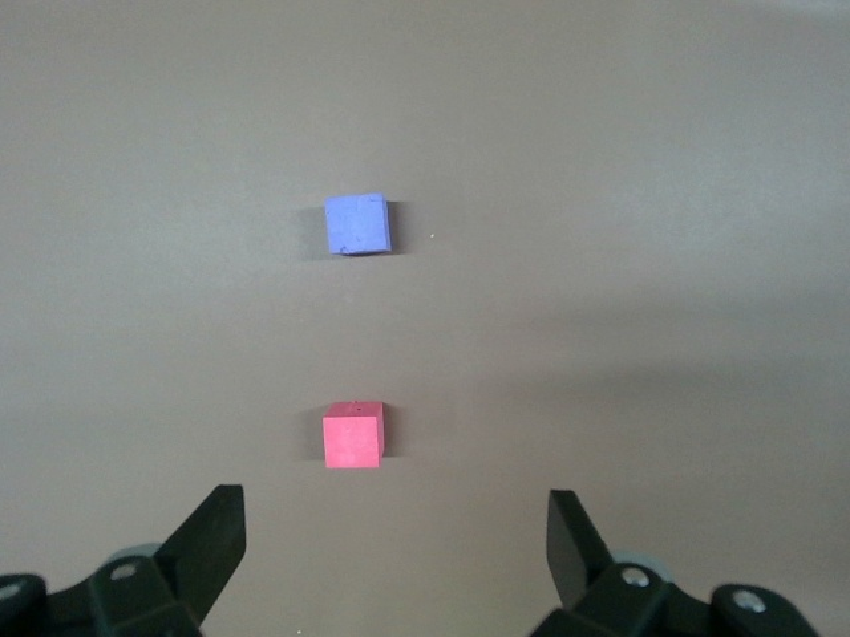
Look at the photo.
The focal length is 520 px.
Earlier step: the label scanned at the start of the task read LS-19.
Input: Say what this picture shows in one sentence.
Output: The picture shows an open black gripper facing a pink cube and a blue cube on a plain grey surface.
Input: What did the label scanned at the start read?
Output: The label read LS-19.
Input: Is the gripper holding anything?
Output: No, it's empty.
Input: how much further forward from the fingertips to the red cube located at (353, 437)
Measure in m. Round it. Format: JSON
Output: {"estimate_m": 0.40}
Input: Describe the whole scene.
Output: A blue cube and a pink cube sit apart on a plain greyish surface, with the blue one further up in the picture. Two black gripper fingers reach in from the bottom corners. Soft shadows lie beside each cube.
